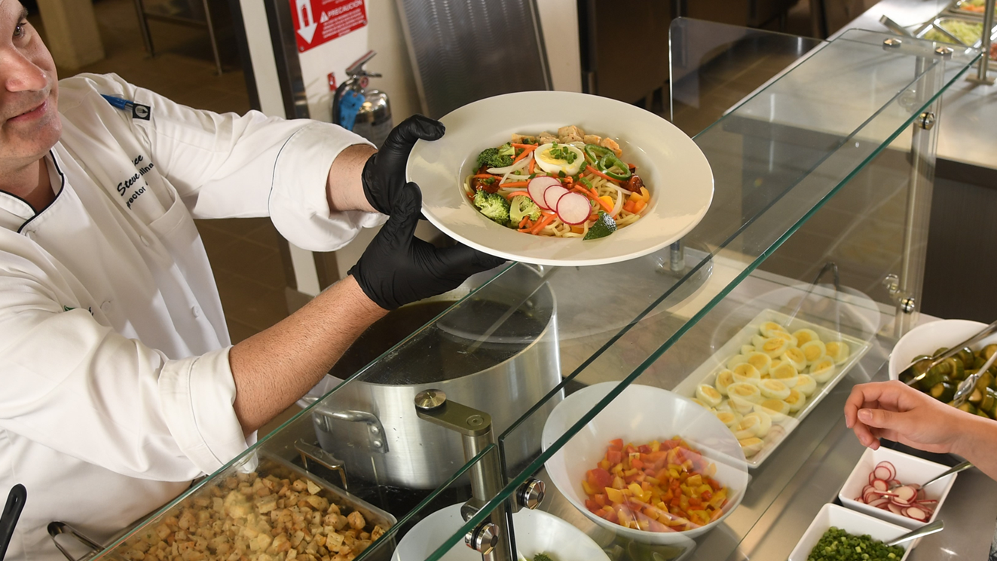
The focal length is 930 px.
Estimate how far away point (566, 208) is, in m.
1.19
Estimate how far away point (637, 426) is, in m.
1.37
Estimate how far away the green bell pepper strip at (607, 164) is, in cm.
130.9
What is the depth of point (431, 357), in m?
1.01
